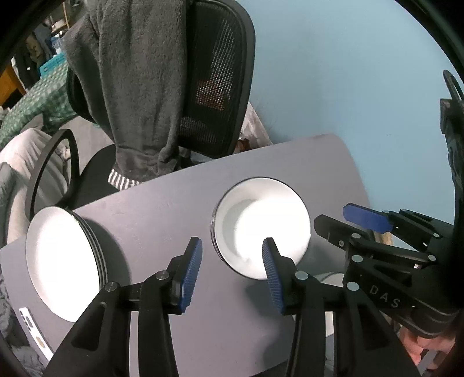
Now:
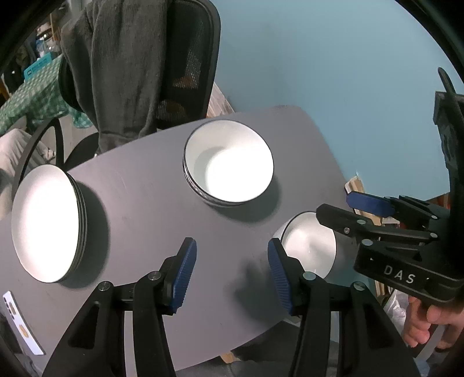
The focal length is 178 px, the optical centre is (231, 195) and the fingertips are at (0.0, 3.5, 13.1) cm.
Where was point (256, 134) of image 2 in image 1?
[288, 188]
